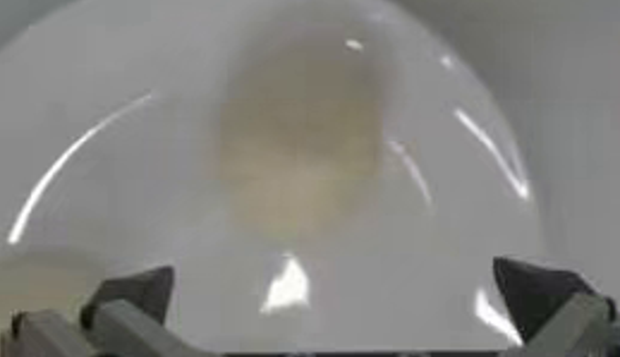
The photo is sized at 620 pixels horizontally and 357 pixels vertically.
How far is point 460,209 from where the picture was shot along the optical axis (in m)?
0.397

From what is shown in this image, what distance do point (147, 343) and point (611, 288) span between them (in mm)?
353

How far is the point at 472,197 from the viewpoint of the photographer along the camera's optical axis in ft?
1.299

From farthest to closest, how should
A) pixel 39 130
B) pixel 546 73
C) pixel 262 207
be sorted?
pixel 546 73 > pixel 262 207 > pixel 39 130

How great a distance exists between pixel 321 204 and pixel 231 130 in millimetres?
58

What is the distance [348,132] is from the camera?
38.0 cm

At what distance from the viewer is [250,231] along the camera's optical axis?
1.237 feet

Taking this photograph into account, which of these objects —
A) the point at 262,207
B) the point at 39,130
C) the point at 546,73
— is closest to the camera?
the point at 39,130

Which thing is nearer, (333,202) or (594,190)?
(333,202)

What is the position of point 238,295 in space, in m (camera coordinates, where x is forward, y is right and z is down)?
(0.380, -0.034, 0.054)

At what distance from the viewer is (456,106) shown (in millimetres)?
380

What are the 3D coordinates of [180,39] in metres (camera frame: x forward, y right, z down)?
(0.341, -0.057, -0.061)

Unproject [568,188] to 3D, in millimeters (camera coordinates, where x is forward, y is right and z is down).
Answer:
(433, 140, 4)

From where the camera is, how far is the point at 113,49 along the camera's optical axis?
333mm

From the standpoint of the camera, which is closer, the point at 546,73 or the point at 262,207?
the point at 262,207

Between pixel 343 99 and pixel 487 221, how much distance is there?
0.097 metres

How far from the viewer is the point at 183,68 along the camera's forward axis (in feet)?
1.146

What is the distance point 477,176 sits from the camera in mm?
393

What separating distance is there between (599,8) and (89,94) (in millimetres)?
274

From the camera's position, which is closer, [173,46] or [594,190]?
[173,46]

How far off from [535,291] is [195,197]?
0.197 m

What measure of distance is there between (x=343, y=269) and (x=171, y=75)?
127 mm

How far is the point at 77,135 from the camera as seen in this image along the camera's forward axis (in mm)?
343
